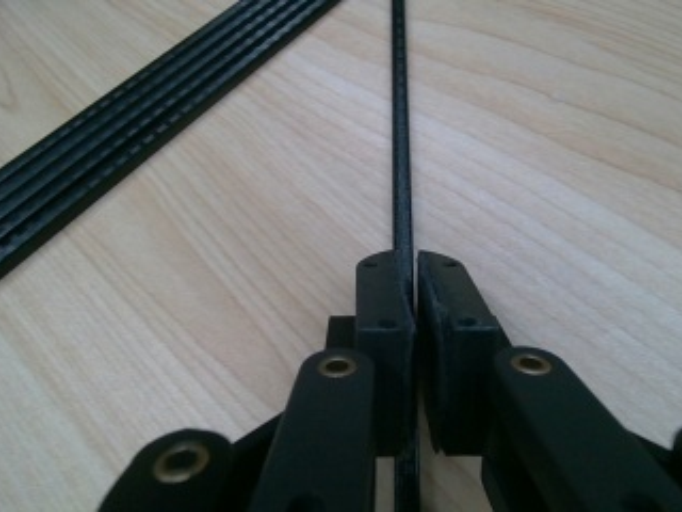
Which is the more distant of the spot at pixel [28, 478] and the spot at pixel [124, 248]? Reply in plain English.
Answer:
Between the spot at pixel [28, 478] and the spot at pixel [124, 248], the object deeper in the scene is the spot at pixel [124, 248].
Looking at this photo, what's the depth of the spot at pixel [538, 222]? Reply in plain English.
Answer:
The camera is separated from the spot at pixel [538, 222] by 118 mm.
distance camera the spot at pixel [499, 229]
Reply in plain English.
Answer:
The range from the camera to the spot at pixel [499, 229] is 119 mm.
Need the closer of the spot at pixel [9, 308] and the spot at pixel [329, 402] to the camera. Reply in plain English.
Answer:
Comparing how far the spot at pixel [9, 308] and the spot at pixel [329, 402] are from the camera, the nearer is the spot at pixel [329, 402].
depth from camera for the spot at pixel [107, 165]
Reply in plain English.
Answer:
The spot at pixel [107, 165] sits 139 mm from the camera.
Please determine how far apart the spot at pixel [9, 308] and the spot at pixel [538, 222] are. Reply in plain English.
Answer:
The spot at pixel [9, 308] and the spot at pixel [538, 222] sit about 141 mm from each other.
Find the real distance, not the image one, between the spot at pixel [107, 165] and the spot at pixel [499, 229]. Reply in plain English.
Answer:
Taking depth into account, the spot at pixel [107, 165] and the spot at pixel [499, 229] are 113 mm apart.
